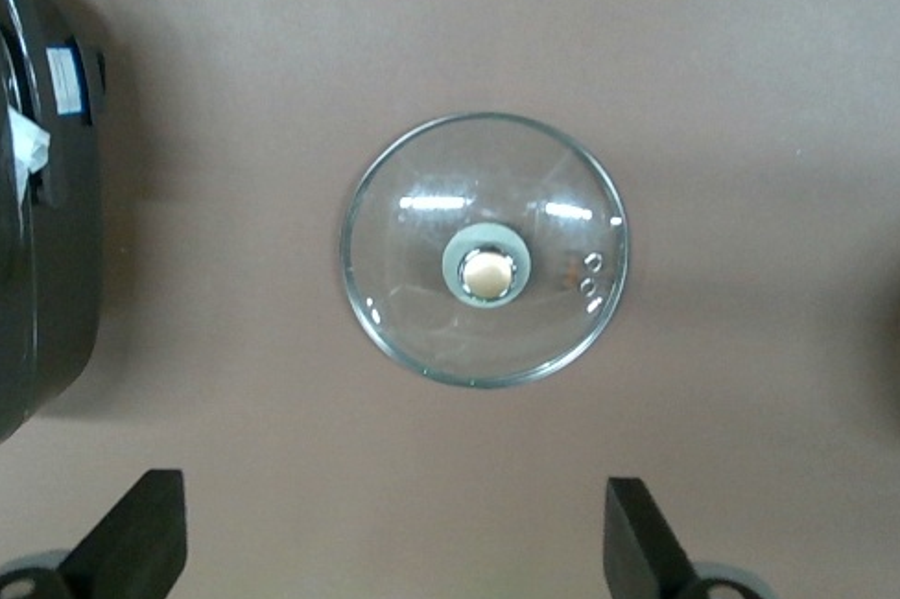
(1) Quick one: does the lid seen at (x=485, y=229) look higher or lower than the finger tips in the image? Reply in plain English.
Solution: In the image, the lid seen at (x=485, y=229) appears higher than the finger tips.
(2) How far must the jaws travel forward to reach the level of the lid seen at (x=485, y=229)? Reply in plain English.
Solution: The lid seen at (x=485, y=229) lies ahead of the gripper tips, along the gripper axis, by 41 centimetres.
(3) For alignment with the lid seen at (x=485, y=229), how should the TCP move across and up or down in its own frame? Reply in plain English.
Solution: The sideways and vertical offset from the gripper's axis to the lid seen at (x=485, y=229) is 5 centimetres to the right and 4 centimetres up.
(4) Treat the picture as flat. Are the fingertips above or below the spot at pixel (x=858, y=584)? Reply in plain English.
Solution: The fingertips appear above the spot at pixel (x=858, y=584) in the picture.
